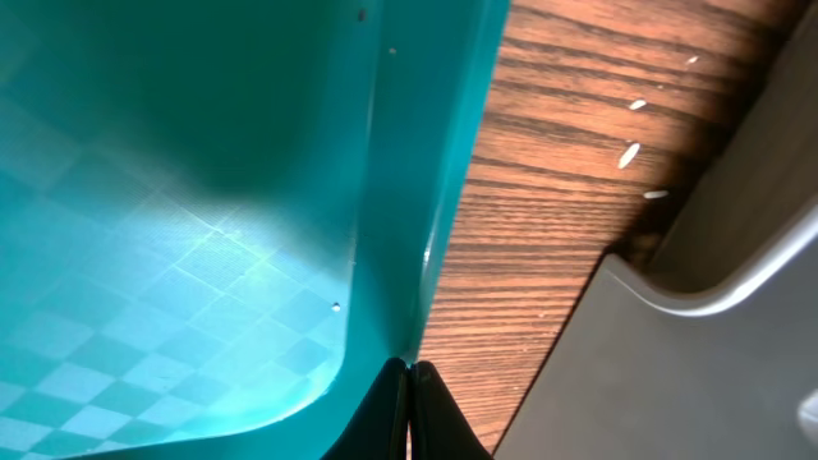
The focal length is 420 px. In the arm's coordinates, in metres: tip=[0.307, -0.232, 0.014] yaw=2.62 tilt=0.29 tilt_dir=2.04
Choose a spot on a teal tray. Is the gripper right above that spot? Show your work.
Teal tray: pixel (237, 136)
Where the gripper would land: (388, 314)
Error right in the image ≈ -0.027 m
Error up in the image ≈ 0.051 m
Image right, in the arm's axes = (cos(yaw), sin(yaw)) = (cos(2.62), sin(2.62)) = (-0.867, 0.498)
Image up, in the arm's axes = (-sin(yaw), cos(yaw)) = (-0.498, -0.867)
Move = error right · image right + error up · image up = -0.027 · (-0.867, 0.498) + 0.051 · (-0.498, -0.867) = (-0.002, -0.058) m
New position = tip + move = (0.307, -0.232) + (-0.002, -0.058) = (0.305, -0.290) m
Length of the move = √((-0.002)² + (-0.058)²) = 0.058 m
Lined up (within 0.02 m)? 0.058 ≥ 0.02, so no
